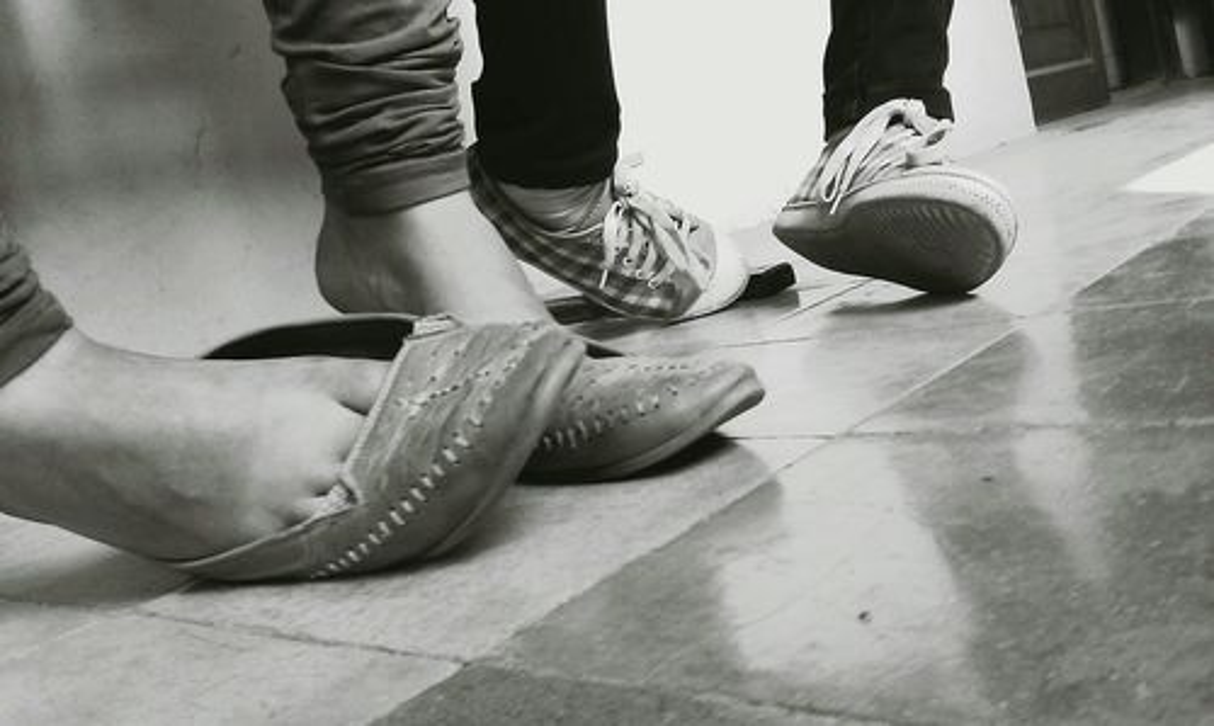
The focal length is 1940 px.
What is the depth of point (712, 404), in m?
0.930
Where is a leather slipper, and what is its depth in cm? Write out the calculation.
Pixel: (588, 409)
Opposite edges: (219, 350), (753, 404)
Span in pixels = sqrt((753 - 219)^2 + (404 - 350)^2) = 537 px
True span ≈ 25.9 cm
Depth = focal length * true span / span in pixels = 1940 * 25.9 / 537 = 93.6 cm
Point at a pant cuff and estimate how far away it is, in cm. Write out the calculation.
Pixel: (399, 185)
Opposite edges: (326, 197), (467, 171)
Span in pixels = sqrt((467 - 326)^2 + (197 - 171)^2) = 143 px
True span ≈ 7.5 cm
Depth = focal length * true span / span in pixels = 1940 * 7.5 / 143 = 101.7 cm
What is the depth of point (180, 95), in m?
1.435
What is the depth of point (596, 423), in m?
0.936
